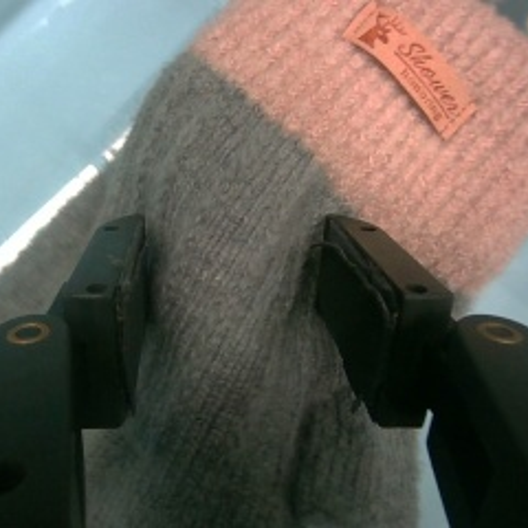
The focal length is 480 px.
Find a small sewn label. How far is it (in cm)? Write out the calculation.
Position in the image: (381, 34)
Edge pixels: (399, 80), (433, 46)
Span in the image = sqrt((433 - 399)^2 + (80 - 46)^2) = 48 px
Real span: about 1.1 cm
Distance = focal length * real span / span in the image = 480 * 1.1 / 48 = 11.0 cm
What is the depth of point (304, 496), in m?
0.099
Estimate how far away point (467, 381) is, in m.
0.065
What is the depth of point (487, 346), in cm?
6.8
